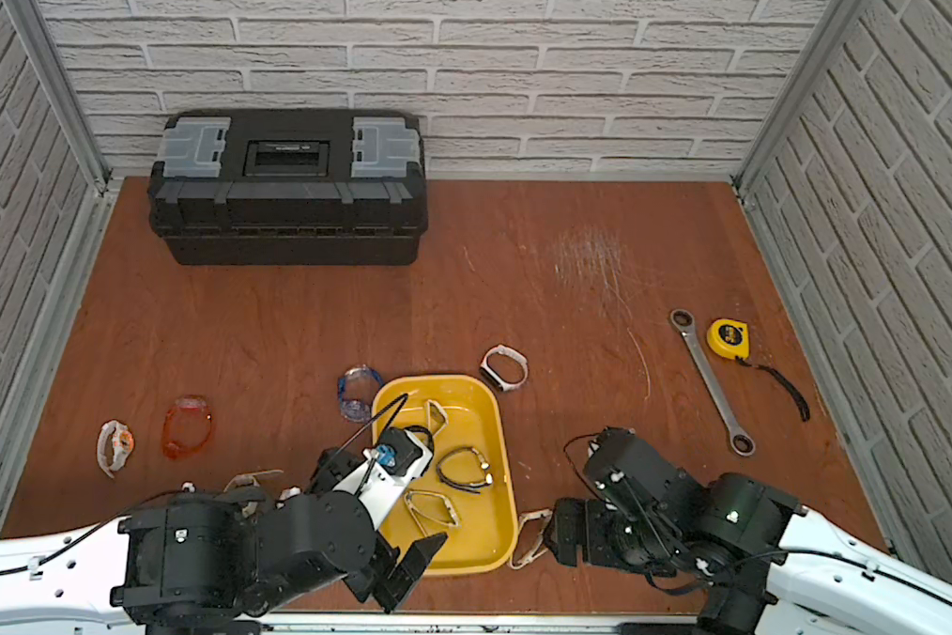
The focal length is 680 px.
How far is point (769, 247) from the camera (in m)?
1.204
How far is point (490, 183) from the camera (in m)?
1.240
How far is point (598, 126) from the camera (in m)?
1.199
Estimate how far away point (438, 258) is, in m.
1.121
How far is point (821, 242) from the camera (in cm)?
106.9
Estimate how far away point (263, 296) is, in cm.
106.5
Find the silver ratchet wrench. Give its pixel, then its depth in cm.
(683, 319), 104.0 cm
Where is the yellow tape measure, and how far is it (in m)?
(729, 338), 0.995 m
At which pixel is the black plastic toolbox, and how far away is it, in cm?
(230, 188), 97.8 cm
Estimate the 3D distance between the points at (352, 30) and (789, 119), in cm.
73.3
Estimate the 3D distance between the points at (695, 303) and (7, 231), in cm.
104.2
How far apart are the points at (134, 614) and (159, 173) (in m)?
0.649
